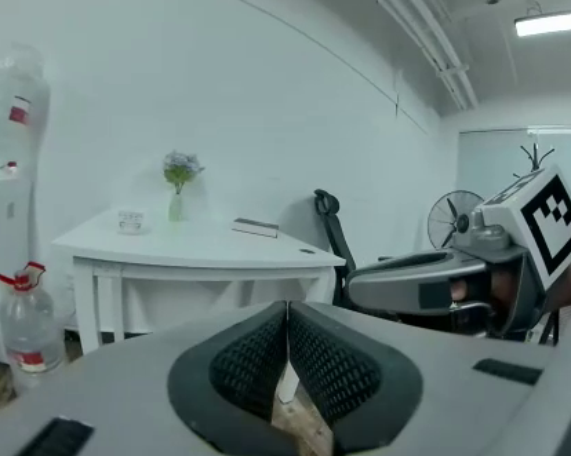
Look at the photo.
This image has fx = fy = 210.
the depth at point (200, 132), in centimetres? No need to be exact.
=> 101 centimetres
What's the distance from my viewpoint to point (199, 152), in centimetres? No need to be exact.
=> 103 centimetres
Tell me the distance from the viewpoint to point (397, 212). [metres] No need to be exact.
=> 2.17 metres
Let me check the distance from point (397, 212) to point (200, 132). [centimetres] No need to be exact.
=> 211 centimetres
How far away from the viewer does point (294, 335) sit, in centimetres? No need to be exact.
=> 10 centimetres
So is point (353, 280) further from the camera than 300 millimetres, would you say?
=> no
